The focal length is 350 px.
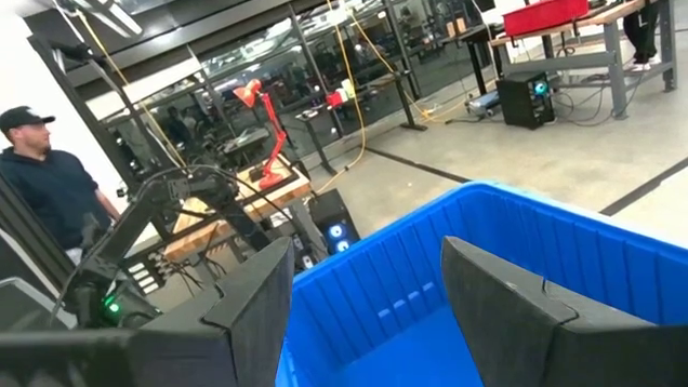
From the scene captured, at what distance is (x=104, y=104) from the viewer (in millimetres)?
4575

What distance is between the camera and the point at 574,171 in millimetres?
2530

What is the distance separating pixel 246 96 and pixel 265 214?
644mm

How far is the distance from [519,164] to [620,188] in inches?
32.83

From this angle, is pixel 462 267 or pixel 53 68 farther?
pixel 53 68

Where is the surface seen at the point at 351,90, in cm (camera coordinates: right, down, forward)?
(8.9, -133.9, 455.7)

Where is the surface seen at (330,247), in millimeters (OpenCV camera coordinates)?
(-88, 343, 2265)

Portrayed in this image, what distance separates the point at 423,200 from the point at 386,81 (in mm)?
2430

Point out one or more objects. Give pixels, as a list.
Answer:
- person [52, 184]

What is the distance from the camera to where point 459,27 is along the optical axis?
4.218m

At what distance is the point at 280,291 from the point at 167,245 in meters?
1.927

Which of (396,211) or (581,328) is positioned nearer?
(581,328)

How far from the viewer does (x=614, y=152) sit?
2522mm

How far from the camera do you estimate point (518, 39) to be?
3.309 meters

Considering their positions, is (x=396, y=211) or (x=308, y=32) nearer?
(x=396, y=211)

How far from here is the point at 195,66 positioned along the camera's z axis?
4884mm

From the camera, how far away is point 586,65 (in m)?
2.954

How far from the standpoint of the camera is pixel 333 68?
5.085 metres
